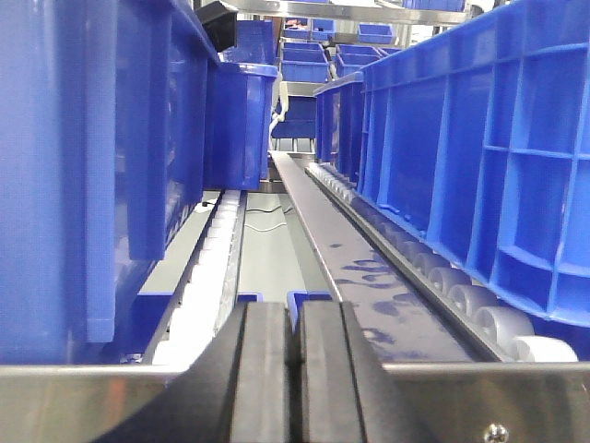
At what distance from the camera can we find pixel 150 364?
188 mm

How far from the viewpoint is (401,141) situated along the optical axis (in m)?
0.45

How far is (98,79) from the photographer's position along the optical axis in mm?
180

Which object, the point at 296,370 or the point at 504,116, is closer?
the point at 296,370

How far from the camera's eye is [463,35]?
302 millimetres

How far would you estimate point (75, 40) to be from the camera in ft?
0.55

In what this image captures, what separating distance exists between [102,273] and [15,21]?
10.1cm

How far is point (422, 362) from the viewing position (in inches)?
8.04

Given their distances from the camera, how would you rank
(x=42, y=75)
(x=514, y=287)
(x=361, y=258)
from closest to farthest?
1. (x=42, y=75)
2. (x=514, y=287)
3. (x=361, y=258)

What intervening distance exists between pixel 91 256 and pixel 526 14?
235mm

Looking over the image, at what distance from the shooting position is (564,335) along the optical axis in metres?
0.23

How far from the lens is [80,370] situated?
17.0cm

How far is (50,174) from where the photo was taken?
166mm

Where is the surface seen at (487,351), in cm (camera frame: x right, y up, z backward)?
(10.2, -7.5, -23.2)

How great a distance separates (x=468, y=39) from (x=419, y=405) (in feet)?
0.74

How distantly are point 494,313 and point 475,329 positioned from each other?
0.01 meters

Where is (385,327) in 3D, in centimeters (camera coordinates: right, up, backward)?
(5.3, -6.5, -23.9)

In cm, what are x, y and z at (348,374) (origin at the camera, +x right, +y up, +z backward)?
(1.1, -3.1, -8.2)

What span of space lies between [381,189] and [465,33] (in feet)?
0.71

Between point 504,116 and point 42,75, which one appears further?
point 504,116

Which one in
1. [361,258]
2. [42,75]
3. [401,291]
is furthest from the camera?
[361,258]

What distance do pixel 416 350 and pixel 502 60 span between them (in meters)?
0.17

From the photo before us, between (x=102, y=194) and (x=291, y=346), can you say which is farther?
(x=102, y=194)
